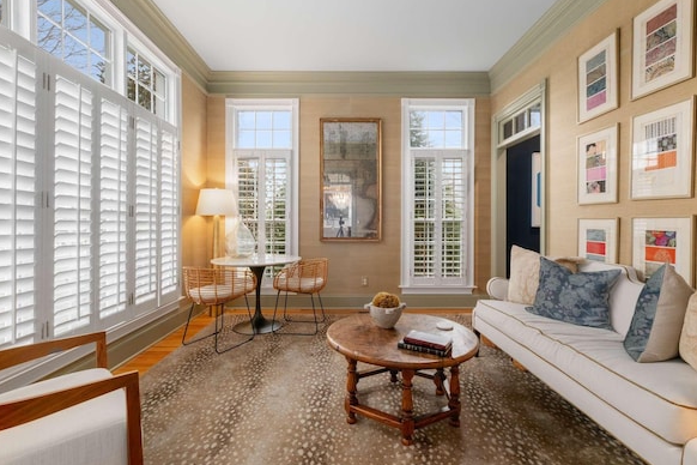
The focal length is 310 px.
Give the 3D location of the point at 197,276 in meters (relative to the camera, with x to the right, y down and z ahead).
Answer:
(-1.44, 0.41, 2.97)

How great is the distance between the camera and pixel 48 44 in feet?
6.50

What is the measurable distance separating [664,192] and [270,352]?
316cm

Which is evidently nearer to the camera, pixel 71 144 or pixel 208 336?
pixel 71 144

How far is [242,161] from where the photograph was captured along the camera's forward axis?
4185 millimetres

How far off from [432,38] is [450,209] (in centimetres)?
203

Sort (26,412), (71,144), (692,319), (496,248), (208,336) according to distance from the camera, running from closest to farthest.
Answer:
(26,412), (692,319), (71,144), (208,336), (496,248)

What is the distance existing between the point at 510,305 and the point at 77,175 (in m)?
3.38

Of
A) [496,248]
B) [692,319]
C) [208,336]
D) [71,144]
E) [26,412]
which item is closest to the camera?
[26,412]

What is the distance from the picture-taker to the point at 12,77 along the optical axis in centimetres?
167

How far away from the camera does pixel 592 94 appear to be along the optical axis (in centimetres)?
252

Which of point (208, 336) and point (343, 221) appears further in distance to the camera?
point (343, 221)

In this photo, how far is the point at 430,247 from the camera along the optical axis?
4213mm

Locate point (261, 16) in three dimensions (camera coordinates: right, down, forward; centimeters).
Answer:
(-83, -207, 293)

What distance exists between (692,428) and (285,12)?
3.78 metres

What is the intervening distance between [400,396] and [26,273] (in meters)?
2.37

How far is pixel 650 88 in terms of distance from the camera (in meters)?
2.03

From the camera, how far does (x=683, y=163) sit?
1.86 m

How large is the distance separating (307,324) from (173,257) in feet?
5.31

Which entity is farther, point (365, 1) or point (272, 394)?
point (365, 1)

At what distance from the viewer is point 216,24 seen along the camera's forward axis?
308cm

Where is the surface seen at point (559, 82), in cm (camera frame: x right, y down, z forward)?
(202, -144, 292)

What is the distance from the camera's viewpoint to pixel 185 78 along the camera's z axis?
3568 millimetres
